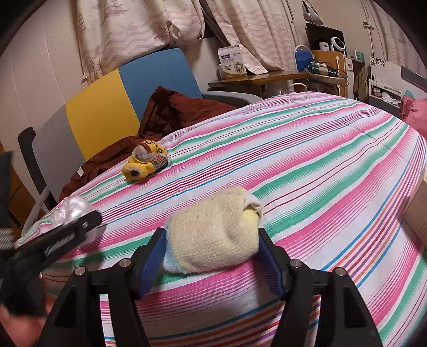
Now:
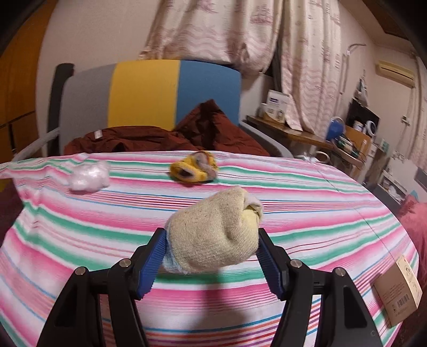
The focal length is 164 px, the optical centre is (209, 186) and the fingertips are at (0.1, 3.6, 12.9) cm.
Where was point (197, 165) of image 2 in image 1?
[138, 160]
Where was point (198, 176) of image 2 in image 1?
[144, 169]
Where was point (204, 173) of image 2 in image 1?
[150, 163]
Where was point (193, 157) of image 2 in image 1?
[133, 154]
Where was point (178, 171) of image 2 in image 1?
[129, 173]
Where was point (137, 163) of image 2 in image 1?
[103, 183]
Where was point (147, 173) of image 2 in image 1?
[111, 188]
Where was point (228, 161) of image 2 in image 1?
[184, 136]
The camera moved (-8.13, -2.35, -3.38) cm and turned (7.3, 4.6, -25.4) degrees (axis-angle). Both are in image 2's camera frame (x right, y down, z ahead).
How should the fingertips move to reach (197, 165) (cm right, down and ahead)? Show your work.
In image 1: (138, 160)
Lens distortion: small
With the camera's turn undone = (138, 160) rotated by (-7.3, -4.6, 25.4) degrees = (138, 149)
Shift in x = 138 - 197 = -59 px
Pixels from centre = 138 - 209 = -71 px
Depth = (focal length × move right - pixels from centre × move ahead) / shift = (164 × (-8.13) - (-71) × (-3.38)) / (-59) = (-1333.32 - 239.98) / (-59) = -1573.3 / (-59) = 26.7 cm
Right of the camera ≈ -2.1 cm
Down from the camera ≈ -3.4 cm
From the fingertips = (right, down, depth) - fingertips = (-2.1, -3.4, 26.7) - (0.1, 3.6, 12.9) = (-2.2, -7.0, 13.8) cm
Between the fingers? no
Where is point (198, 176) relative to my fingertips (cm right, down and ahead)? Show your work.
In image 1: (144, 169)
Lens distortion: small
With the camera's turn undone = (144, 169) rotated by (-7.3, -4.6, 25.4) degrees = (139, 160)
Shift in x = 139 - 198 = -59 px
Pixels from centre = 139 - 209 = -70 px
Depth = (focal length × move right - pixels from centre × move ahead) / shift = (164 × (-8.13) - (-70) × (-3.38)) / (-59) = (-1333.32 - 236.6) / (-59) = -1569.92 / (-59) = 26.6 cm
Right of the camera = (x - centre x) × depth / focal length = (198 - 209) × 26.6 / 164 = -1.8 cm
Down from the camera = (y - centre y) × depth / focal length = (176 - 186) × 26.6 / 164 = -1.6 cm
From the fingertips = (right, down, depth) - fingertips = (-1.8, -1.6, 26.6) - (0.1, 3.6, 12.9) = (-1.9, -5.2, 13.7) cm
Between the fingers? no
